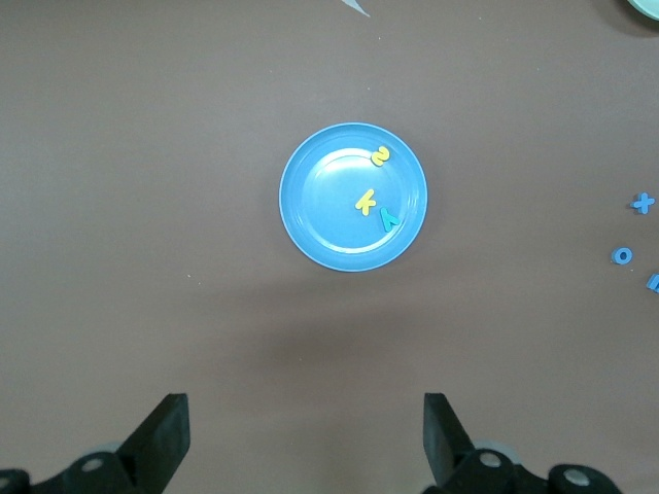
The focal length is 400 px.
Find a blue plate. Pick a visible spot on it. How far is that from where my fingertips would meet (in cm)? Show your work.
Where the fingertips would meet: at (307, 402), depth ≈ 16.4 cm
Blue plate: at (348, 167), depth ≈ 54.1 cm
Forward = object depth - fingertip depth = 54.1 - 16.4 = 37.7 cm
Right of the fingertips ≈ 3.2 cm
Down from the fingertips ≈ -17.6 cm
Distance = sqrt(forward^2 + right^2 + down^2) = sqrt(37.7^2 + 3.2^2 + (-17.6)^2) = 41.7 cm
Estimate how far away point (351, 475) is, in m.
0.620
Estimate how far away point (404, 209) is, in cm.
54.9
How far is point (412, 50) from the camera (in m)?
0.525
